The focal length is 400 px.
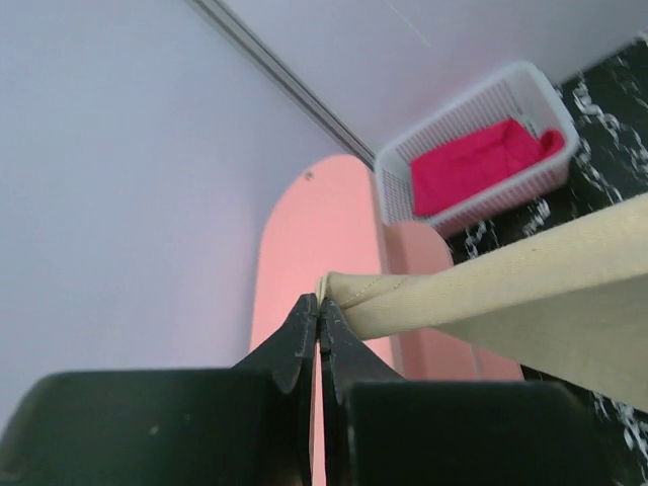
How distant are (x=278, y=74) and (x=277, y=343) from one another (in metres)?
0.723

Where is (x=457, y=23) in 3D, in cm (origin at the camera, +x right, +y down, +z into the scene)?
(22.5, -38.2, 66.9)

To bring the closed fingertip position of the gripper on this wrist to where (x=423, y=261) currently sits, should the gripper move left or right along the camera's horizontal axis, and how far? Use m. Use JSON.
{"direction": "right", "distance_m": 0.136}

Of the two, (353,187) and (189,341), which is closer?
(189,341)

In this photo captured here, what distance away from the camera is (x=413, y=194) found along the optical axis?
84.7cm

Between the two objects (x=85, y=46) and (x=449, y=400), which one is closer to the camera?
(x=449, y=400)

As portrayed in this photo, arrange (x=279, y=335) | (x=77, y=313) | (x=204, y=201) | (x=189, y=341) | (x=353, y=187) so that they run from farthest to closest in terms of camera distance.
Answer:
(x=204, y=201), (x=353, y=187), (x=189, y=341), (x=77, y=313), (x=279, y=335)

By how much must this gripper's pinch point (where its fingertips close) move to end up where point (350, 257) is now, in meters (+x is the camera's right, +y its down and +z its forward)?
(0.026, -0.009, 0.235)

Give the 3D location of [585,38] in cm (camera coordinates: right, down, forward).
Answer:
(46.1, -36.8, 69.2)

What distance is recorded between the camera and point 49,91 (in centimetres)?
38.8

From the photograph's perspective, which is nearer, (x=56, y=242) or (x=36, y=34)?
(x=56, y=242)

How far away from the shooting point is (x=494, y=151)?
2.476 ft

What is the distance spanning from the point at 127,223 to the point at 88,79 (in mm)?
173

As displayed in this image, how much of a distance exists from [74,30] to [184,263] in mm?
290

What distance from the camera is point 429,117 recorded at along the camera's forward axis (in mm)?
814

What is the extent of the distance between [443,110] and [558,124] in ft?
0.780

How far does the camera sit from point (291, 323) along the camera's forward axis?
0.104 metres

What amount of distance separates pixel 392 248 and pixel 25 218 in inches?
17.17

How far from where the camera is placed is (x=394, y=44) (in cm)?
69.8

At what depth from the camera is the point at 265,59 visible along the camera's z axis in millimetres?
703

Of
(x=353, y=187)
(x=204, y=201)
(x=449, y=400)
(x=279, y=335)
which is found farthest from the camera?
(x=204, y=201)

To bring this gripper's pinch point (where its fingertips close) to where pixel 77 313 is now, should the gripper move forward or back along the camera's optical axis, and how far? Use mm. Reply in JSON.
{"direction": "forward", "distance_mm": 183}

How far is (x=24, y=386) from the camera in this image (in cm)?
28.7

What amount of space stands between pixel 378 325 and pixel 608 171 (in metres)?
0.662

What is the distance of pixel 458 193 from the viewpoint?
0.775m

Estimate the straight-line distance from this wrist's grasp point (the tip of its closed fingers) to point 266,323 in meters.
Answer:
0.293

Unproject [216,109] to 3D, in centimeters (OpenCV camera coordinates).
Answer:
(-15.9, -19.9, 57.2)
